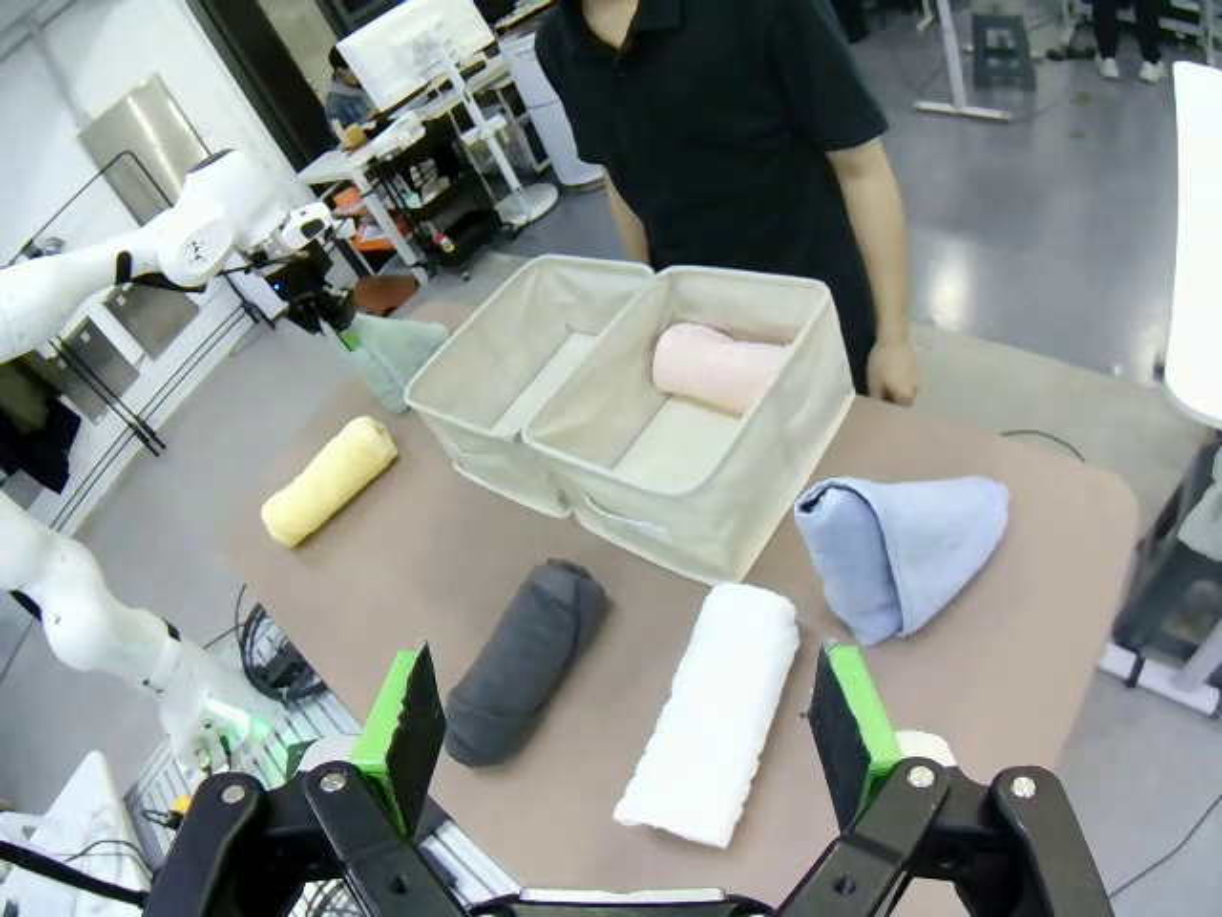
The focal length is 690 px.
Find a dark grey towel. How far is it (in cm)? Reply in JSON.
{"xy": [554, 616], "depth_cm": 61.7}
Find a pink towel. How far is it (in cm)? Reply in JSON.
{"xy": [711, 367], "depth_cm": 73.2}
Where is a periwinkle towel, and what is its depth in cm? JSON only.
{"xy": [898, 549], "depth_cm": 47.0}
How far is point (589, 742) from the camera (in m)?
0.597
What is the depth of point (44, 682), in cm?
262.1
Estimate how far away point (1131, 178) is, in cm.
199.5
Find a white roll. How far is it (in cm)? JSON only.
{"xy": [690, 788], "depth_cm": 46.9}
